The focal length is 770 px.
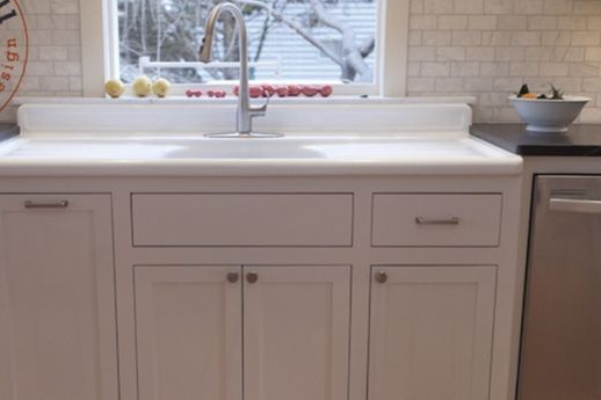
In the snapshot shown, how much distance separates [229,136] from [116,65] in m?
0.54

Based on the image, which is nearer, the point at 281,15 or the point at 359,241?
the point at 359,241

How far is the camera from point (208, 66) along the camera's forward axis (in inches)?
109

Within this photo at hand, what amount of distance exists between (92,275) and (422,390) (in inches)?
38.2

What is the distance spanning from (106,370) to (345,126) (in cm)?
115

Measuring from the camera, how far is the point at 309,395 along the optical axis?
2.16 metres

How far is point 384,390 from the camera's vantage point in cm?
217

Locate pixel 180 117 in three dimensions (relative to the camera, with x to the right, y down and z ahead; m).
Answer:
(-0.41, -0.28, 2.63)

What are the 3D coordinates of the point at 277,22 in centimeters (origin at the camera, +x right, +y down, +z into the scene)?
(-8, -63, 276)

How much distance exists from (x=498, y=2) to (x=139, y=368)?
1.69m

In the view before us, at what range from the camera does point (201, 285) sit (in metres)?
2.07

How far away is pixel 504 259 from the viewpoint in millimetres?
2096

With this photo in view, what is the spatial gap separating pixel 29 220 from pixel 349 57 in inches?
51.8

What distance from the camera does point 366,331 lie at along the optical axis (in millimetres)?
2120

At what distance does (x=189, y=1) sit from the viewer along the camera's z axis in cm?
273

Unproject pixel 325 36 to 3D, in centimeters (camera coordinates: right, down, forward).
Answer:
(9, -58, 278)

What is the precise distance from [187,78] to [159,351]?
110 cm

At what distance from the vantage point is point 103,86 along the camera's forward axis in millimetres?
2654

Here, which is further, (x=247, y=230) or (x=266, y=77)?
(x=266, y=77)

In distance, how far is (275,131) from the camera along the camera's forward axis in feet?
8.70

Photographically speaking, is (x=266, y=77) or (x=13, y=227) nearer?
(x=13, y=227)
